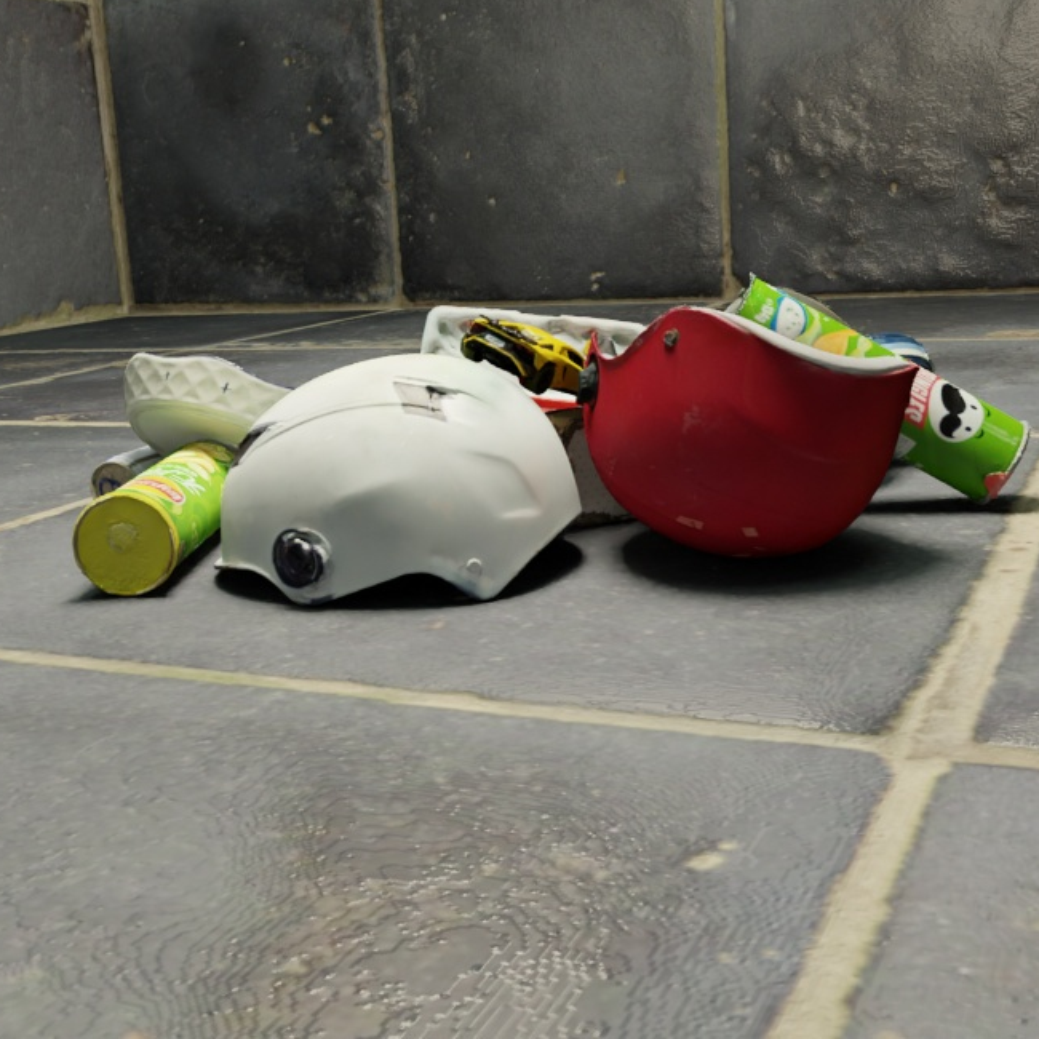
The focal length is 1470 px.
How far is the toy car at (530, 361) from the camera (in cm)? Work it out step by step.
Edges: (465, 325), (580, 383)
True span across the line of sight ≈ 9.4 cm
Span in the image = √((580 - 465)² + (383 - 325)²) = 129 px
Distance from the camera = focal length × true span / span in the image = 1470 × 9.4 / 129 = 107.1 cm
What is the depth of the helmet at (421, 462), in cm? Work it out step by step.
Edges: (221, 494), (581, 494)
True span across the line of sight ≈ 24.8 cm
Span in the image = 581 - 221 = 360 px
Distance from the camera = focal length × true span / span in the image = 1470 × 24.8 / 360 = 101.3 cm
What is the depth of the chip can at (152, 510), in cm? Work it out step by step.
Edges: (89, 580), (224, 447)
True span across the line of sight ≈ 14.0 cm
Span in the image = √((224 - 89)² + (580 - 447)²) = 190 px
Distance from the camera = focal length × true span / span in the image = 1470 × 14.0 / 190 = 108.3 cm
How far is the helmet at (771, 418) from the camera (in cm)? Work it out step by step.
Edges: (585, 402), (882, 482)
True span across the line of sight ≈ 20.7 cm
Span in the image = √((882 - 585)² + (482 - 402)²) = 308 px
Distance from the camera = focal length × true span / span in the image = 1470 × 20.7 / 308 = 98.8 cm
